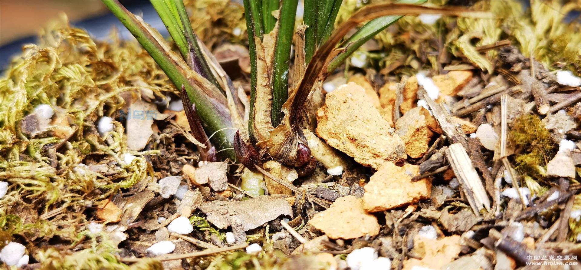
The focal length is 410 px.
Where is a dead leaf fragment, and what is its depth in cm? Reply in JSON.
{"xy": [246, 211], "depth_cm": 10.3}
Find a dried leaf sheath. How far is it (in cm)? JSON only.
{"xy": [318, 71], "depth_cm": 9.3}
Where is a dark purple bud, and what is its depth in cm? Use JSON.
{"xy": [246, 153], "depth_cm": 10.8}
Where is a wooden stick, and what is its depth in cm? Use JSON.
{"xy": [188, 255], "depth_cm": 9.1}
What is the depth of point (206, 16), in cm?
14.2
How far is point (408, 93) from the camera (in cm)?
11.7
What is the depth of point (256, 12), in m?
0.10
